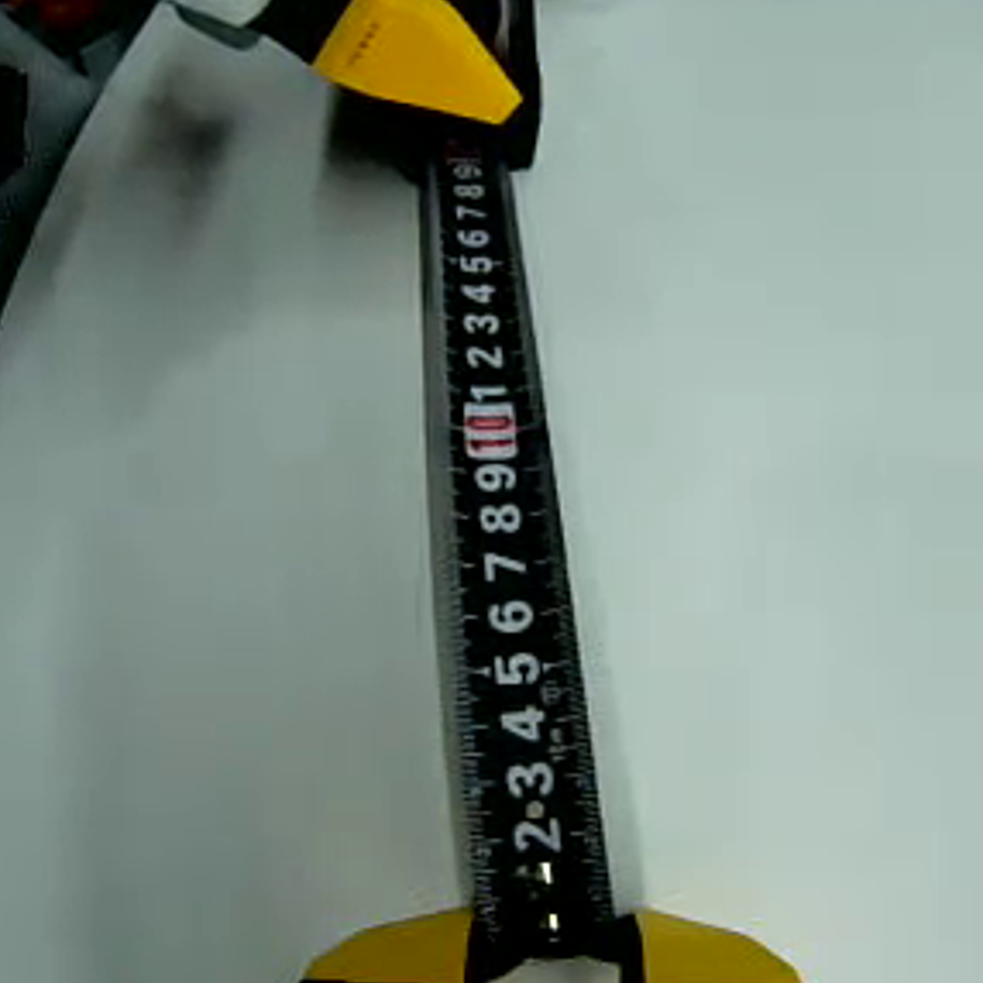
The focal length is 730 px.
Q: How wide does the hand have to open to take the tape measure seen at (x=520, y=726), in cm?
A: 2.1 cm
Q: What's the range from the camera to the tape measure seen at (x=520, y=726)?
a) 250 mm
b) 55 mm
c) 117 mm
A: c
